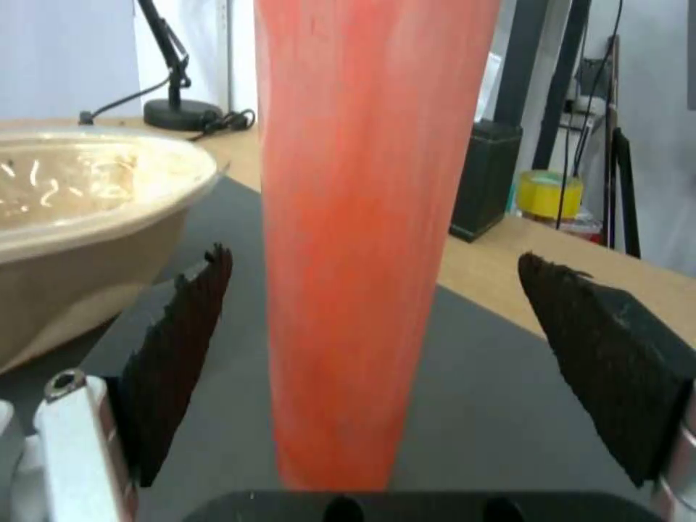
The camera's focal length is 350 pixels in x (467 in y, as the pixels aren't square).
the spot at [155, 80] z-depth ... 39.7in
the spot at [379, 86] z distance from camera ... 3.1in
viewer distance to the spot at [284, 128] ... 3.6in
range the spot at [357, 127] to the spot at [430, 85] ... 0.7in
depth at the spot at [430, 85] ... 3.2in
